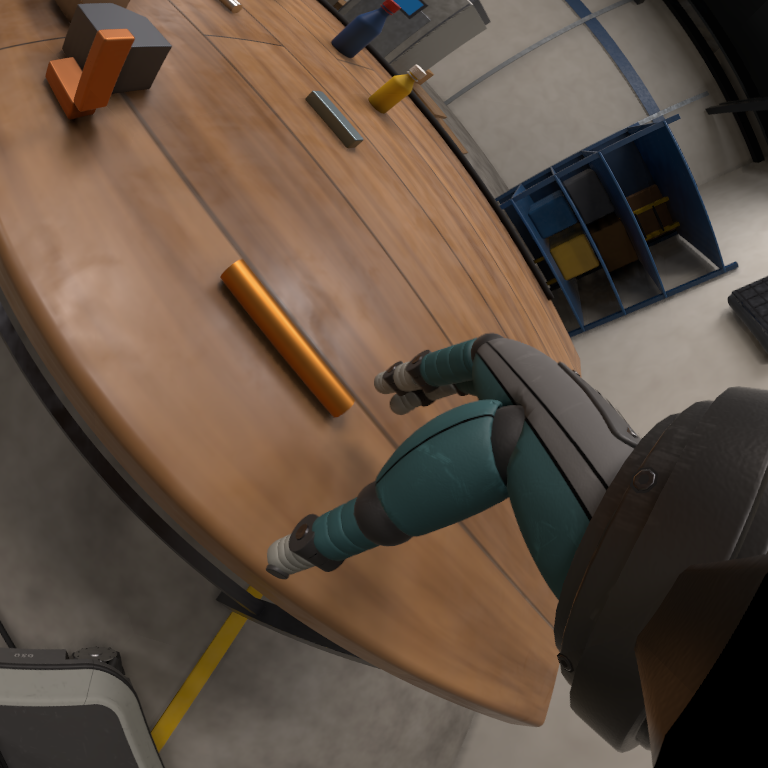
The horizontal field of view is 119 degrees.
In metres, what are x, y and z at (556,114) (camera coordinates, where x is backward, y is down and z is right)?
(-4.839, -4.793, 3.068)

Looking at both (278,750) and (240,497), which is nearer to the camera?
(240,497)

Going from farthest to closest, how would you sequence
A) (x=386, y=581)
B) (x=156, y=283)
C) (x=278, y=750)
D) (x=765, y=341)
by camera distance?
(x=765, y=341), (x=278, y=750), (x=386, y=581), (x=156, y=283)

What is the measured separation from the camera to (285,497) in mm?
171

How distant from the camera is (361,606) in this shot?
0.586 feet

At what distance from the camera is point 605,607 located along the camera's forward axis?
0.032 metres

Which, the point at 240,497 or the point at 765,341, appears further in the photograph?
the point at 765,341

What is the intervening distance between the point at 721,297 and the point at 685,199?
1.178 m

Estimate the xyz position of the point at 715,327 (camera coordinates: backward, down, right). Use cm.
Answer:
(-216.9, -46.9, 275.2)

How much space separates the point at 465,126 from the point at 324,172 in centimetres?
726.3

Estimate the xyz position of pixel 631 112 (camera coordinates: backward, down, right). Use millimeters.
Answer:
(-4184, -4756, 4336)

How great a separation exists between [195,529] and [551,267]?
3.814 meters

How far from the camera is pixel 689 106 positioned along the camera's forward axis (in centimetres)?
353.4

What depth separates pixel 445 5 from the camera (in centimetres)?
186.9

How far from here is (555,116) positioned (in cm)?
487.1

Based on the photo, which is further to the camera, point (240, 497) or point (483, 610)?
point (483, 610)

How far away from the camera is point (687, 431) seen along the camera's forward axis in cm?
3.9

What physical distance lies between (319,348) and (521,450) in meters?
0.169

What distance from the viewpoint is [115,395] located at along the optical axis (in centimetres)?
12.6

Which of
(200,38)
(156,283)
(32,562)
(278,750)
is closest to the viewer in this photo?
(156,283)

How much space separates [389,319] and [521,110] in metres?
7.255

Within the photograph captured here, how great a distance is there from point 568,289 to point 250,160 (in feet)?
13.409

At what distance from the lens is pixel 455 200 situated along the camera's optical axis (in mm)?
518
